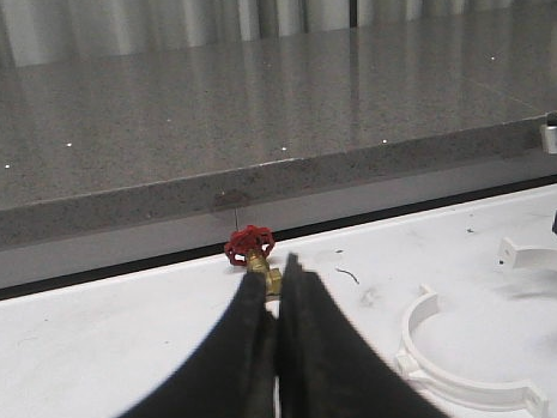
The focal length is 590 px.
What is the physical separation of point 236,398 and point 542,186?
724 millimetres

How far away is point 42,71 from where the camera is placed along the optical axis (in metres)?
1.071

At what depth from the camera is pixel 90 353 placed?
51.4 cm

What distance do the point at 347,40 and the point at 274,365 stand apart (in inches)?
43.04

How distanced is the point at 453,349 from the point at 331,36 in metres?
0.837

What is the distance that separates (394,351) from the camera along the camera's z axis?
48.7cm

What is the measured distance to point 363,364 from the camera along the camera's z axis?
0.280ft

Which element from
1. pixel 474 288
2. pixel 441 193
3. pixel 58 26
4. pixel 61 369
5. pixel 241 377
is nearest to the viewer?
pixel 241 377

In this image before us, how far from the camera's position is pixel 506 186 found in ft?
2.323

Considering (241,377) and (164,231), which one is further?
(164,231)

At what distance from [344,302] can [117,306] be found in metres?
0.216

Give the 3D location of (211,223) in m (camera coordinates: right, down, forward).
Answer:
(-0.071, 0.015, 0.628)

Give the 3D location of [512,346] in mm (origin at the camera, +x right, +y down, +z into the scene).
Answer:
(188, 110, 480)

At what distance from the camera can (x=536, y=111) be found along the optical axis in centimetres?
68.1

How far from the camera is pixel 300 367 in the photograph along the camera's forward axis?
0.091 m

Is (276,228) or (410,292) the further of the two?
(276,228)

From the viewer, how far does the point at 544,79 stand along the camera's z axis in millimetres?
786

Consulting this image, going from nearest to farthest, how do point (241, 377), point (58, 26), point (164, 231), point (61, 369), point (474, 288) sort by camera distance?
point (241, 377) → point (61, 369) → point (474, 288) → point (164, 231) → point (58, 26)

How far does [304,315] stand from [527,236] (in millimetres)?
586

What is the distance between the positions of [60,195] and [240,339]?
1.721 feet

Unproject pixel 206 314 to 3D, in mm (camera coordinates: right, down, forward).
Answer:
(-66, 97, 549)

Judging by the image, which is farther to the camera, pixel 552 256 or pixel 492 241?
pixel 492 241

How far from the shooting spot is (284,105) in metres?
0.781
